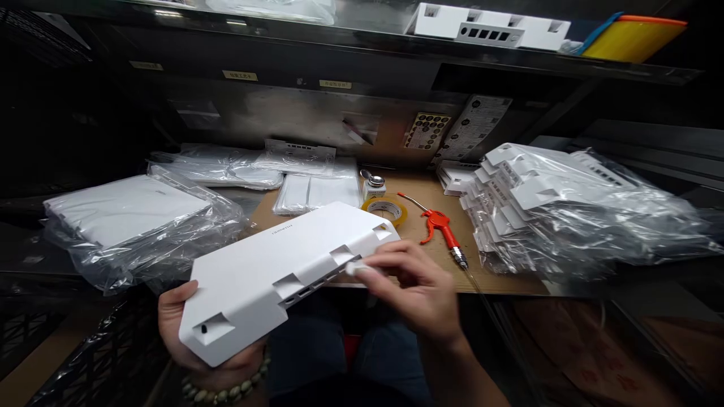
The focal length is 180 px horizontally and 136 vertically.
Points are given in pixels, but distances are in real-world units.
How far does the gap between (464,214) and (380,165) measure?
13.72 inches

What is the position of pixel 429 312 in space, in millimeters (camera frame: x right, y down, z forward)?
(59, 119, 148)

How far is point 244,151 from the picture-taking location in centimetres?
55.4

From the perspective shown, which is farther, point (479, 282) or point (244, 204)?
point (244, 204)

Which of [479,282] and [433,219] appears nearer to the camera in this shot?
[479,282]

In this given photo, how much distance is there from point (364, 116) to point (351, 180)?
0.24m

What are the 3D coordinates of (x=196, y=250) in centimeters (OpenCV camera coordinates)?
(-28.5, 10.6, 30.9)

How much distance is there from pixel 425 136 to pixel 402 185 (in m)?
0.21

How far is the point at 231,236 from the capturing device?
1.170 ft

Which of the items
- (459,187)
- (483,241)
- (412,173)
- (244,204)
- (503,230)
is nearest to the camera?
(503,230)

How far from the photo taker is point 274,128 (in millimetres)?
676

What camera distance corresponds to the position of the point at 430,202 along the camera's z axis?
0.53 m

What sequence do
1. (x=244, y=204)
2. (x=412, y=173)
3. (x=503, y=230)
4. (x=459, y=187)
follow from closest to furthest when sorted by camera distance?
(x=503, y=230)
(x=244, y=204)
(x=459, y=187)
(x=412, y=173)

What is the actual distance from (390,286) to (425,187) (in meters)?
0.51

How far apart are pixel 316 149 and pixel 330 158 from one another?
0.06m

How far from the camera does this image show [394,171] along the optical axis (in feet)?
2.15

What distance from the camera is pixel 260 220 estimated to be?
17.08 inches

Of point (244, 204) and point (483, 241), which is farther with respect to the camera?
point (244, 204)

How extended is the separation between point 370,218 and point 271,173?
1.279ft

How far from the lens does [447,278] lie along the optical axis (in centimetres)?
16.0

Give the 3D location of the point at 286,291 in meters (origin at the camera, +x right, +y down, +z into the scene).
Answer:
(-0.072, 0.111, 0.173)

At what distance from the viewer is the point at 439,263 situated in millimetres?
391

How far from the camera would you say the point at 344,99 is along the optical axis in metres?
0.74
